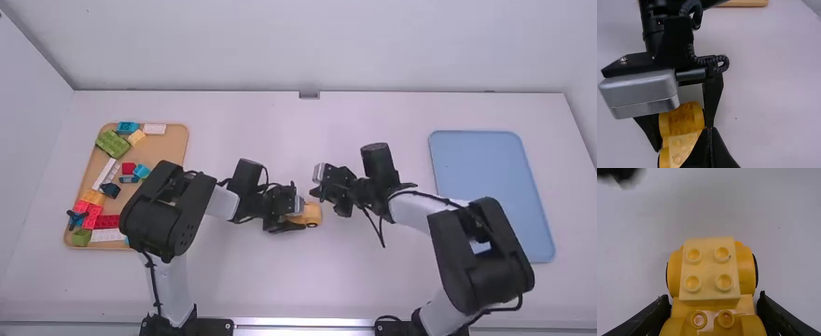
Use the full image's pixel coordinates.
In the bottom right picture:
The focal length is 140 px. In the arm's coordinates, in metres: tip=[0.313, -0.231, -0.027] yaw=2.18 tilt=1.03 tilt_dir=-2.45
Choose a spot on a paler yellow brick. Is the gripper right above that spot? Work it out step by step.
Paler yellow brick: at (709, 269)
Going straight down, the gripper lands at: (712, 302)
Error right in the picture ≈ 0.003 m
Error up in the picture ≈ 0.011 m
Picture right, in the arm's axes = (cos(yaw), sin(yaw)) = (cos(2.18), sin(2.18)) = (-0.572, 0.820)
Picture up, in the arm's axes = (-sin(yaw), cos(yaw)) = (-0.820, -0.572)
Move = error right * picture right + error up * picture up = 0.003 * (-0.572, 0.820) + 0.011 * (-0.820, -0.572) = (-0.011, -0.004) m
New position = tip + move = (0.313, -0.231) + (-0.011, -0.004) = (0.302, -0.235) m
Length of the move = sqrt((-0.011)^2 + (-0.004)^2) = 0.012 m
Lined up (within 0.02 m)? 0.012 < 0.02, so yes
